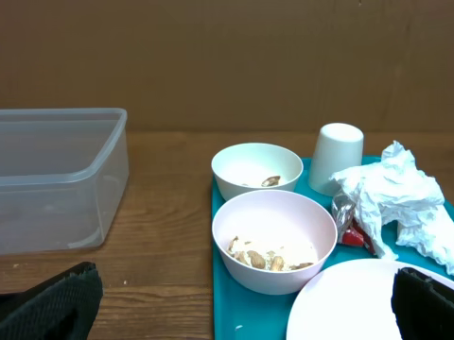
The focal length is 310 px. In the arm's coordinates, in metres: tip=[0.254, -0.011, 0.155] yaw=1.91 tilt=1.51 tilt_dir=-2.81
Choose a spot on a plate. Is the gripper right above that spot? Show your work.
Plate: at (342, 307)
Going straight down, the gripper lands: below the image
Error right in the image ≈ 0.090 m
Error up in the image ≈ 0.105 m
Image right, in the arm's axes = (cos(yaw), sin(yaw)) = (cos(1.91), sin(1.91)) = (-0.333, 0.943)
Image up, in the arm's axes = (-sin(yaw), cos(yaw)) = (-0.943, -0.333)
Move = error right × image right + error up × image up = 0.090 × (-0.333, 0.943) + 0.105 × (-0.943, -0.333) = (-0.129, 0.050) m
New position = tip + move = (0.254, -0.011) + (-0.129, 0.050) = (0.125, 0.039) m
Length of the move = √((-0.129)² + 0.050²) = 0.138 m
Lined up (within 0.02 m)? 0.138 ≥ 0.02, so no
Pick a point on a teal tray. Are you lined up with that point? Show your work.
Teal tray: at (250, 312)
Going straight down, the gripper lands: below the image
Error right in the image ≈ 0.011 m
Error up in the image ≈ 0.103 m
Image right, in the arm's axes = (cos(yaw), sin(yaw)) = (cos(1.91), sin(1.91)) = (-0.333, 0.943)
Image up, in the arm's axes = (-sin(yaw), cos(yaw)) = (-0.943, -0.333)
Move = error right × image right + error up × image up = 0.011 × (-0.333, 0.943) + 0.103 × (-0.943, -0.333) = (-0.101, -0.024) m
New position = tip + move = (0.254, -0.011) + (-0.101, -0.024) = (0.153, -0.035) m
Length of the move = √((-0.101)² + (-0.024)²) = 0.104 m
Lined up (within 0.02 m)? 0.104 ≥ 0.02, so no
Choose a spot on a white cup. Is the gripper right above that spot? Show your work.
White cup: at (338, 152)
Going straight down, the gripper lands: below the image
Error right in the image ≈ 0.121 m
Error up in the image ≈ 0.288 m
Image right, in the arm's axes = (cos(yaw), sin(yaw)) = (cos(1.91), sin(1.91)) = (-0.333, 0.943)
Image up, in the arm's axes = (-sin(yaw), cos(yaw)) = (-0.943, -0.333)
Move = error right × image right + error up × image up = 0.121 × (-0.333, 0.943) + 0.288 × (-0.943, -0.333) = (-0.312, 0.018) m
New position = tip + move = (0.254, -0.011) + (-0.312, 0.018) = (-0.058, 0.007) m
Length of the move = √((-0.312)² + 0.018²) = 0.313 m
Lined up (within 0.02 m)? 0.313 ≥ 0.02, so no
